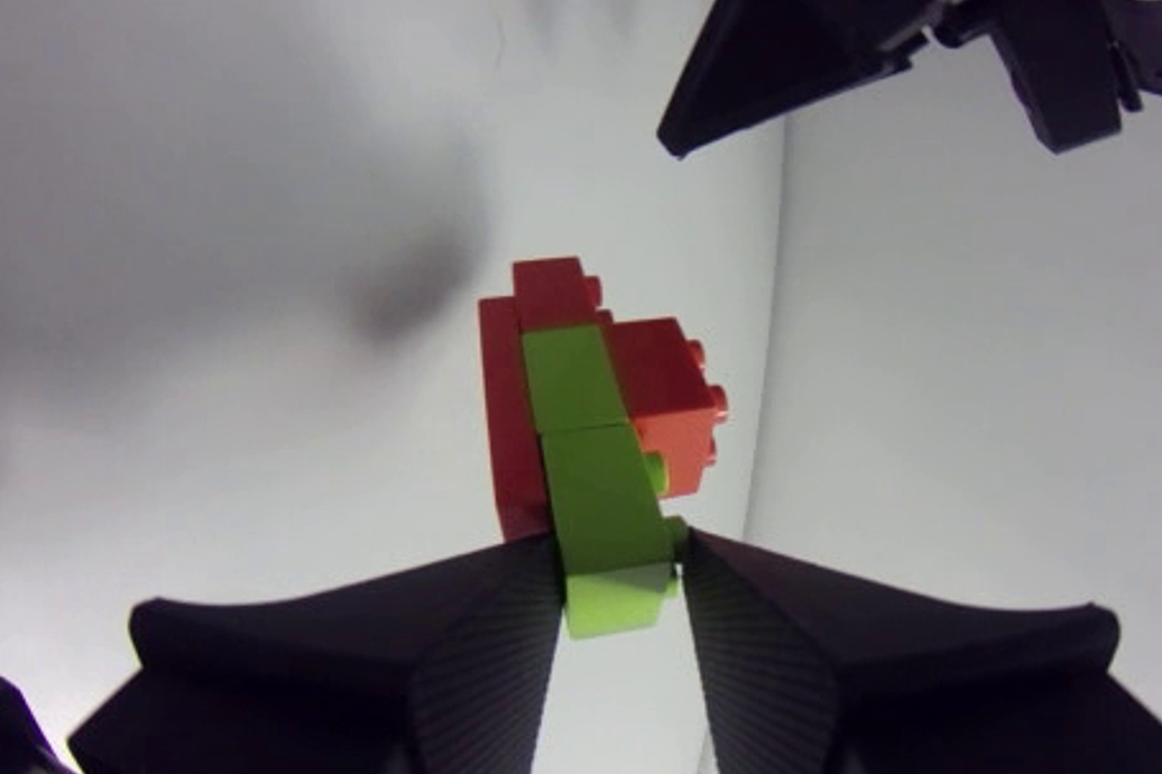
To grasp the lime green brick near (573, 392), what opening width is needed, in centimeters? 2.0
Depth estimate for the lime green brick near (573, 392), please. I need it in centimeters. 12.8
